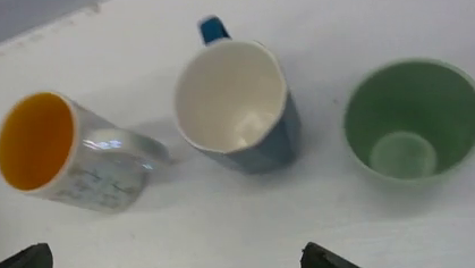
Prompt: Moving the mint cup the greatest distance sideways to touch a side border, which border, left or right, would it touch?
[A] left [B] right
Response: A

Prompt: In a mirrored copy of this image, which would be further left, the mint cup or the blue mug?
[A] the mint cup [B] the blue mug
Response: A

